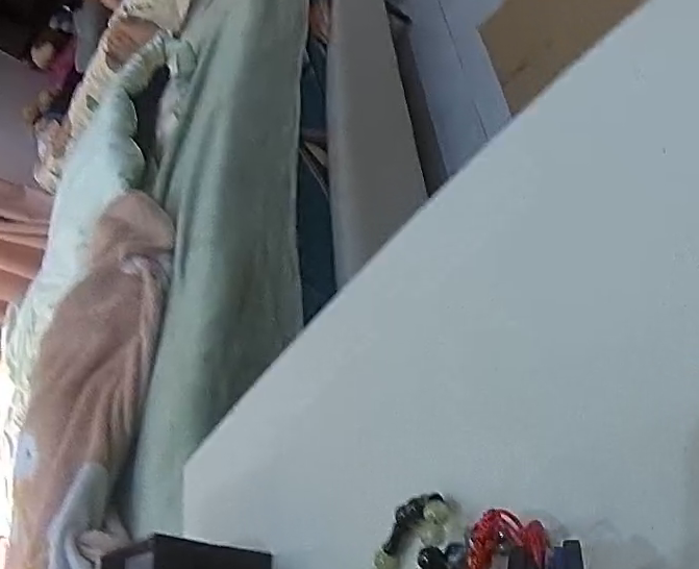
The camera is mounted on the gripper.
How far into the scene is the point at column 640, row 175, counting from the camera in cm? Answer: 18.0 cm.
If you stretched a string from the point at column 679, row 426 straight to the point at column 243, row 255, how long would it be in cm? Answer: 51.4 cm.
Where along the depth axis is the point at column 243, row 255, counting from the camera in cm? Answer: 61.5 cm.
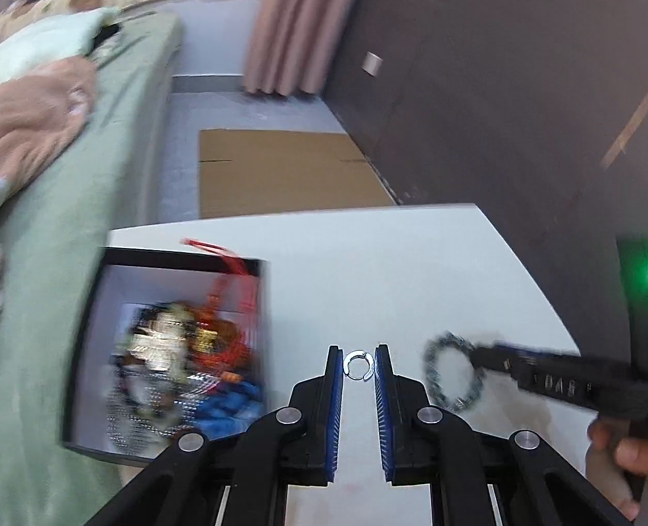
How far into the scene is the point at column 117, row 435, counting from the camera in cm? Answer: 13.6 cm.
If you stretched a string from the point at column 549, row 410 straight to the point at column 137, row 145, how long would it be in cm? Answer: 64.2 cm.
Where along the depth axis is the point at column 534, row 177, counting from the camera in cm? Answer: 63.6 cm.
